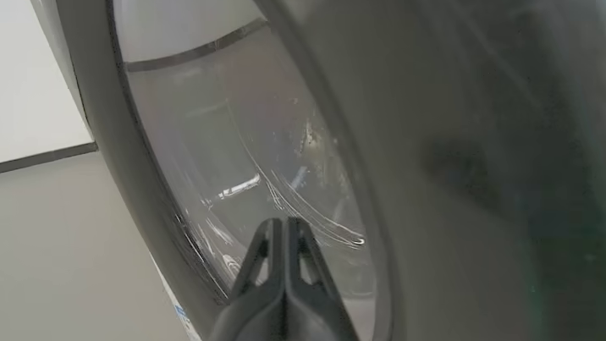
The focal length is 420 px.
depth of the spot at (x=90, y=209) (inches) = 43.1
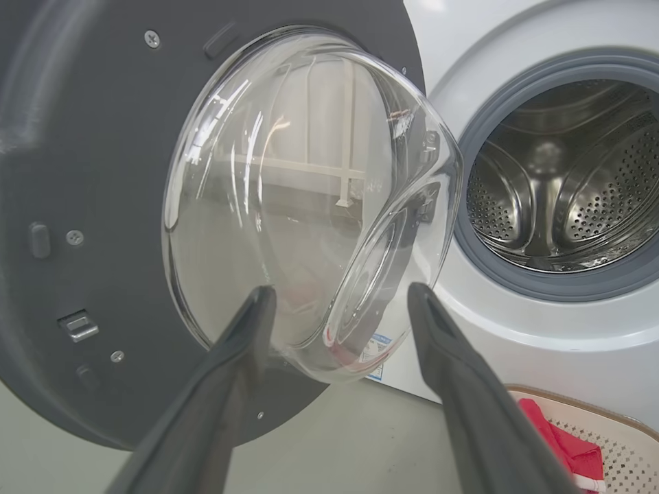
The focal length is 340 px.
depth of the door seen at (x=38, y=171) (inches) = 5.3
